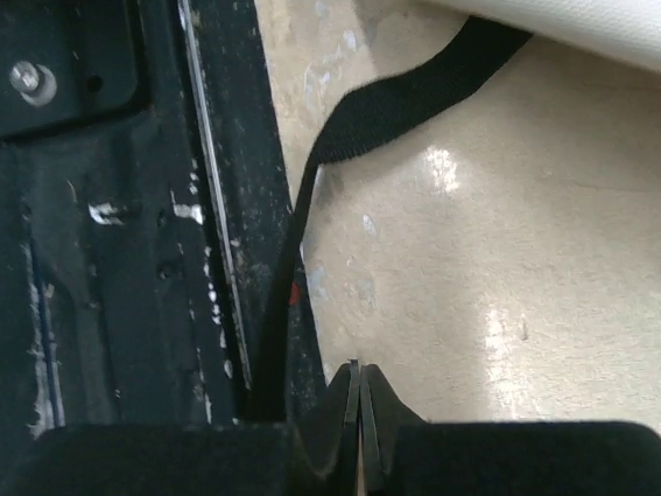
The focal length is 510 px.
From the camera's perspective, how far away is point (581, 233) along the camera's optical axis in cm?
15.2

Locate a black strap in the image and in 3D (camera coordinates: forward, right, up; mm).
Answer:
(378, 102), at (167, 16, 48)

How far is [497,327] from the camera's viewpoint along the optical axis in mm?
154

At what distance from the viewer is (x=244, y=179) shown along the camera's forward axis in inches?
6.92

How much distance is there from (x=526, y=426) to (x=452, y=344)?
126 mm

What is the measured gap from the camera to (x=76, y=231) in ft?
0.59

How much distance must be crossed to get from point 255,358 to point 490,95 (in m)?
0.12

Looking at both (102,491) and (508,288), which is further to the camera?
(508,288)

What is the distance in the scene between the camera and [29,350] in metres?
0.18

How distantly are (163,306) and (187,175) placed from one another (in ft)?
0.15

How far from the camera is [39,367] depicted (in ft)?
0.58

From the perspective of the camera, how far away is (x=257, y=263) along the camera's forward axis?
0.560 feet

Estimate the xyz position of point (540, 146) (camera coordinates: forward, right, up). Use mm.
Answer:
(157, 67, 32)

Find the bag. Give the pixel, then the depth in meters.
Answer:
(658, 20), 0.110 meters

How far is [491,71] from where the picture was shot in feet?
0.53

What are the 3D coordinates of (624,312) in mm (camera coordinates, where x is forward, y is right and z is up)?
(147, 89, -20)

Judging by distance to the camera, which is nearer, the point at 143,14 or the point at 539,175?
the point at 539,175
